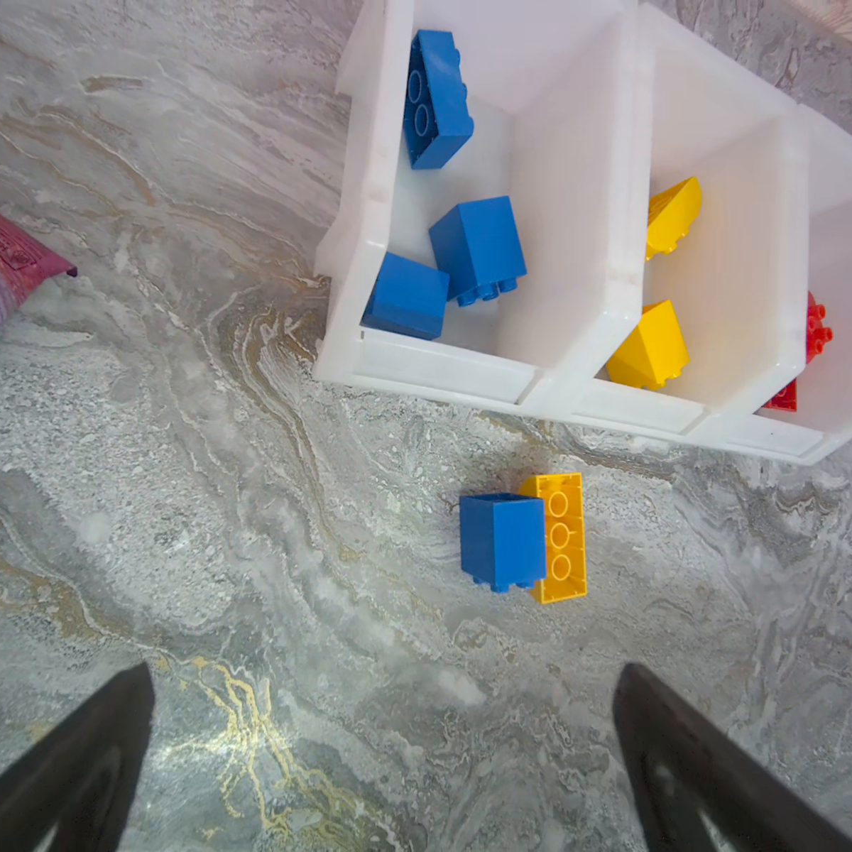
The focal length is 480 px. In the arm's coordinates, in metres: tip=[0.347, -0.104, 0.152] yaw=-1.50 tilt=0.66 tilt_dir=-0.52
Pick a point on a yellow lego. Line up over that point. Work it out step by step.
Yellow lego: at (556, 489)
Going straight down, the gripper lands at: (265, 553)
Error right in the picture ~ 0.159 m
Error up in the picture ~ 0.024 m
Picture right, in the arm's axes = (cos(yaw), sin(yaw)) = (cos(-1.50), sin(-1.50)) = (0.071, -0.997)
Picture up, in the arm's axes = (-sin(yaw), cos(yaw)) = (0.997, 0.071)
Move = error right * picture right + error up * picture up = 0.159 * (0.071, -0.997) + 0.024 * (0.997, 0.071) = (0.035, -0.157) m
Goal = tip + move = (0.347, -0.104) + (0.035, -0.157) = (0.382, -0.261) m
Length of the move = sqrt(0.035**2 + (-0.157)**2) = 0.161 m
Lined up to begin with (within 0.02 m)? 0.161 >= 0.02, so no
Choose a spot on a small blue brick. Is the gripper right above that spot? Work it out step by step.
Small blue brick: at (405, 309)
Going straight down, the gripper lands at: (265, 553)
Error right in the picture ~ 0.063 m
Error up in the picture ~ 0.110 m
Picture right, in the arm's axes = (cos(yaw), sin(yaw)) = (cos(-1.50), sin(-1.50)) = (0.071, -0.997)
Picture up, in the arm's axes = (-sin(yaw), cos(yaw)) = (0.997, 0.071)
Move = error right * picture right + error up * picture up = 0.063 * (0.071, -0.997) + 0.110 * (0.997, 0.071) = (0.114, -0.055) m
Goal = tip + move = (0.347, -0.104) + (0.114, -0.055) = (0.461, -0.159) m
Length of the move = sqrt(0.114**2 + (-0.055)**2) = 0.127 m
Lined up (within 0.02 m)? 0.127 >= 0.02, so no
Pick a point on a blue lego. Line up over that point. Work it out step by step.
Blue lego: at (499, 519)
Going straight down, the gripper lands at: (265, 553)
Error right in the picture ~ 0.108 m
Error up in the picture ~ 0.012 m
Picture right, in the arm's axes = (cos(yaw), sin(yaw)) = (cos(-1.50), sin(-1.50)) = (0.071, -0.997)
Picture up, in the arm's axes = (-sin(yaw), cos(yaw)) = (0.997, 0.071)
Move = error right * picture right + error up * picture up = 0.108 * (0.071, -0.997) + 0.012 * (0.997, 0.071) = (0.020, -0.107) m
Goal = tip + move = (0.347, -0.104) + (0.020, -0.107) = (0.367, -0.211) m
Length of the move = sqrt(0.020**2 + (-0.107)**2) = 0.109 m
Lined up to begin with (within 0.02 m)? 0.109 >= 0.02, so no
